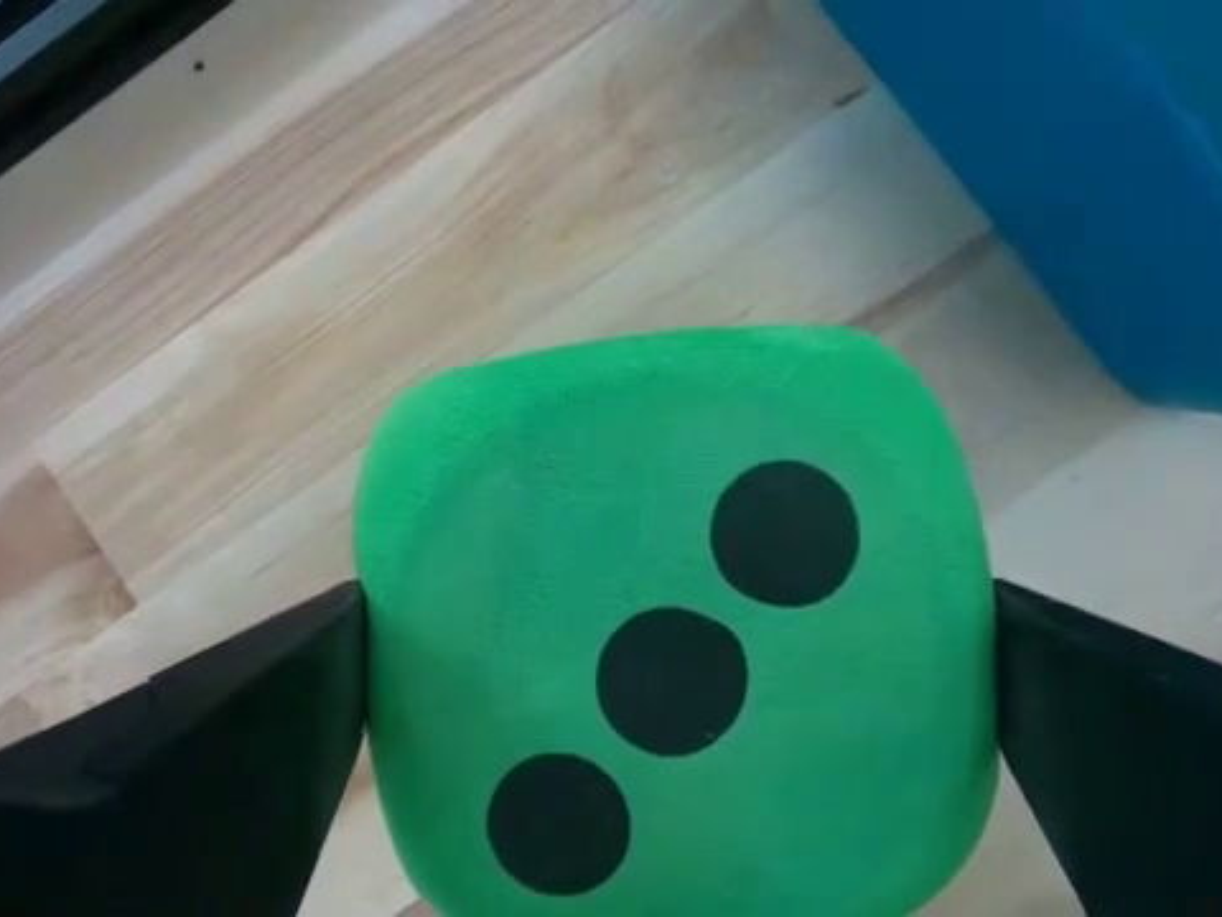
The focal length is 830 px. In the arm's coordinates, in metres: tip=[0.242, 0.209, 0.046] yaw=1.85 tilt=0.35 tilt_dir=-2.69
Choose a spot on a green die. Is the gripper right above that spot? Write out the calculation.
Green die: pixel (673, 546)
Spot straight below the gripper: (679, 609)
Error right in the picture: about -0.001 m
Error up in the picture: about 0.010 m
Picture right, in the arm's axes = (cos(yaw), sin(yaw)) = (cos(1.85), sin(1.85)) = (-0.276, 0.961)
Picture up, in the arm's axes = (-sin(yaw), cos(yaw)) = (-0.961, -0.276)
Move = error right * picture right + error up * picture up = -0.001 * (-0.276, 0.961) + 0.010 * (-0.961, -0.276) = (-0.009, -0.004) m
Target = tip + move = (0.242, 0.209) + (-0.009, -0.004) = (0.233, 0.205) m
Length of the move = sqrt((-0.009)^2 + (-0.004)^2) = 0.010 m
Lined up (within 0.02 m)? 0.010 < 0.02, so yes
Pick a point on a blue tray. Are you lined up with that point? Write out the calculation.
Blue tray: pixel (1169, 136)
Spot straight below the gripper: (679, 609)
Error right in the picture: about 0.062 m
Error up in the picture: about 0.061 m
Picture right, in the arm's axes = (cos(yaw), sin(yaw)) = (cos(1.85), sin(1.85)) = (-0.276, 0.961)
Picture up, in the arm's axes = (-sin(yaw), cos(yaw)) = (-0.961, -0.276)
Move = error right * picture right + error up * picture up = 0.062 * (-0.276, 0.961) + 0.061 * (-0.961, -0.276) = (-0.076, 0.043) m
Target = tip + move = (0.242, 0.209) + (-0.076, 0.043) = (0.166, 0.252) m
Length of the move = sqrt((-0.076)^2 + 0.043^2) = 0.087 m
Lined up (within 0.02 m)? 0.087 >= 0.02, so no
